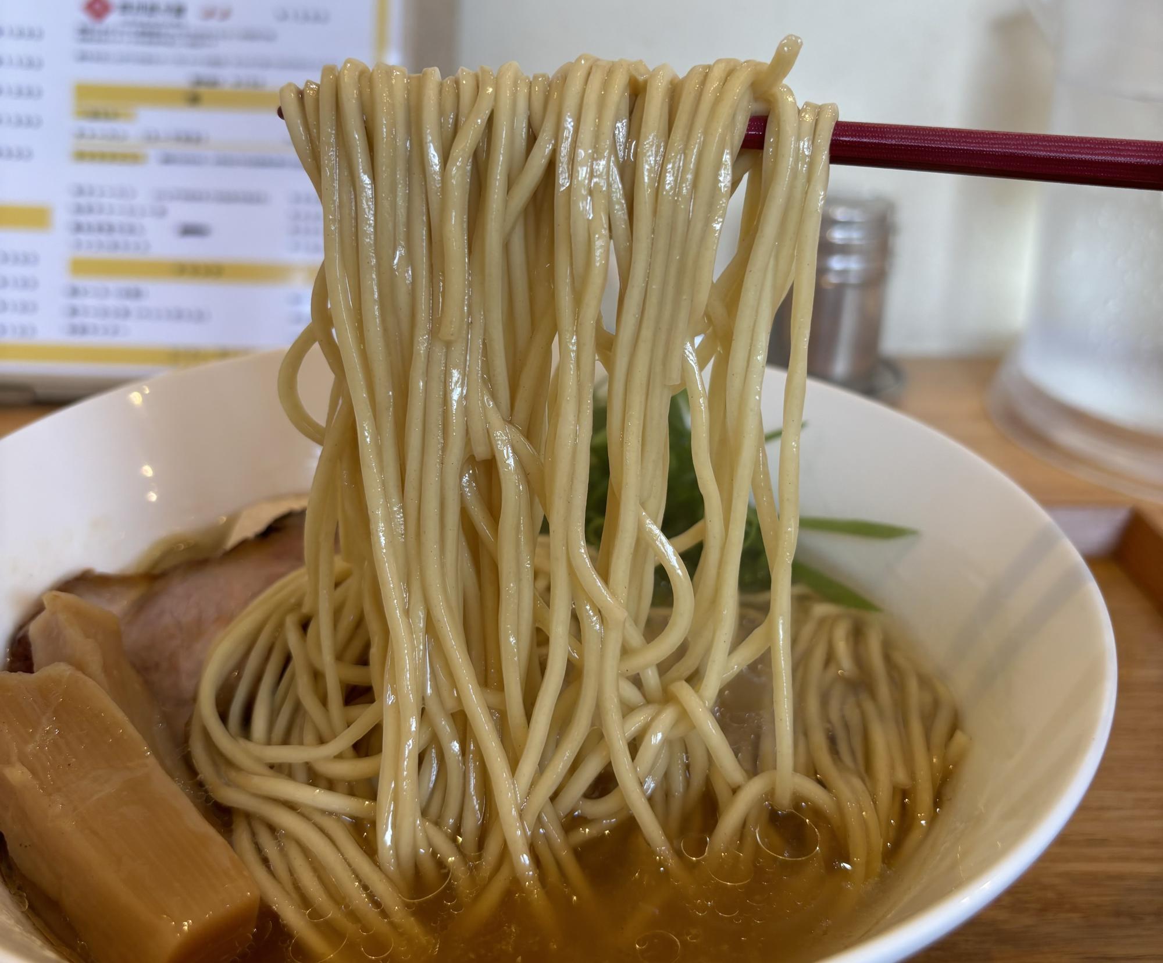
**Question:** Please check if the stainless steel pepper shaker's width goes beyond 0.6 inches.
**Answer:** Yes.

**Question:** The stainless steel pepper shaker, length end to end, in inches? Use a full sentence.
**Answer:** The actual length of the stainless steel pepper shaker is close to 3.0 inches.

